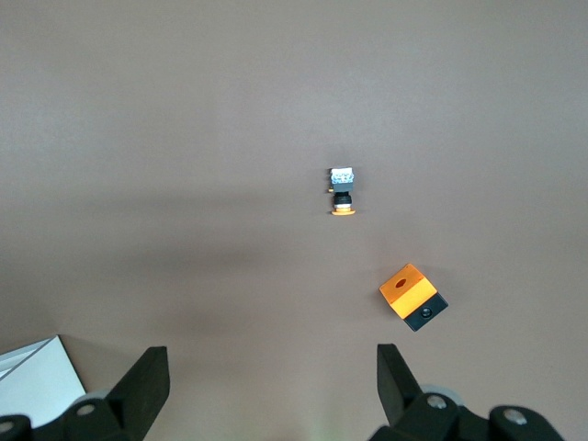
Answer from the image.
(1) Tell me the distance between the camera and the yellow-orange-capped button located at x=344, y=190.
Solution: I'd say 22.3 in.
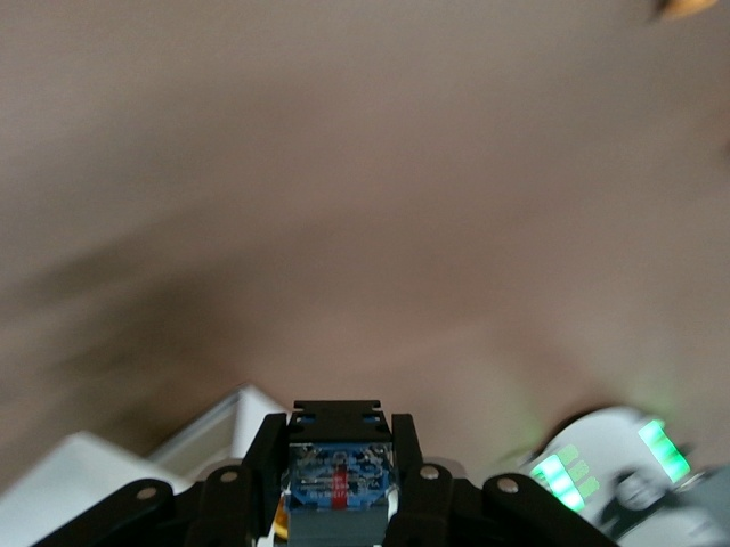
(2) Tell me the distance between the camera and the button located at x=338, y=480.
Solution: I'd say 5.4 in.
